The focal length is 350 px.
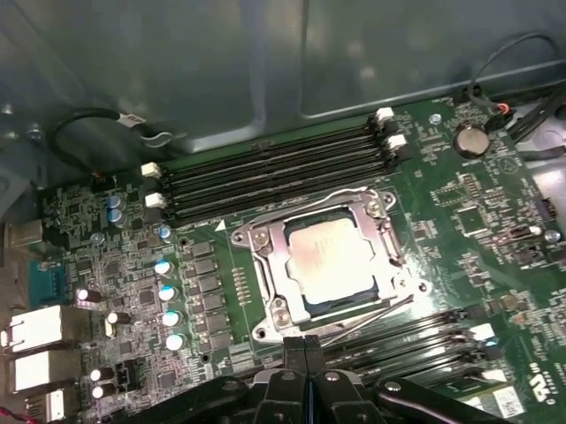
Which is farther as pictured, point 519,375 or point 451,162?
point 451,162

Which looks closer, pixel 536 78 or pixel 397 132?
pixel 397 132

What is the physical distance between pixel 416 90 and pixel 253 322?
181 millimetres

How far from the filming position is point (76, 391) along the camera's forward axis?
0.18m

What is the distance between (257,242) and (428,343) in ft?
0.35

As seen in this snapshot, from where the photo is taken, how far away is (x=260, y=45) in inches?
6.44

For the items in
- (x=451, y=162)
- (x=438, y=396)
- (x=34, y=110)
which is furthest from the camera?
(x=451, y=162)

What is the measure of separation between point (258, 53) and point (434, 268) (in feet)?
0.50

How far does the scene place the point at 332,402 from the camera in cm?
9.5

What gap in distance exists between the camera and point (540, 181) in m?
0.24

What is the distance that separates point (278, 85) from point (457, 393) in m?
0.18

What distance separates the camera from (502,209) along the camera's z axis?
0.704ft

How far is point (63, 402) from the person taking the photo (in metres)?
0.17

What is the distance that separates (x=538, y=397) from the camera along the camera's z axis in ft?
0.59

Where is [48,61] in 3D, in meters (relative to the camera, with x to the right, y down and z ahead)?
(-0.096, -0.063, 0.142)

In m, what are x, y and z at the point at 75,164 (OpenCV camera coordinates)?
(-0.114, -0.028, 0.193)

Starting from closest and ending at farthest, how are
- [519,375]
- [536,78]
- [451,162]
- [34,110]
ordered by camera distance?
[34,110] < [519,375] < [451,162] < [536,78]

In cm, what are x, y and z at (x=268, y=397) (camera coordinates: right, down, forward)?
(-0.4, 5.0, 9.6)

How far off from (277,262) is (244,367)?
0.06m

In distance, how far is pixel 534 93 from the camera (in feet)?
0.85

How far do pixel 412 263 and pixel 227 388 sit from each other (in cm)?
14.0

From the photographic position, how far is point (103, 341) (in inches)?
7.44

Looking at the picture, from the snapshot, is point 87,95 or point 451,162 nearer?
point 87,95
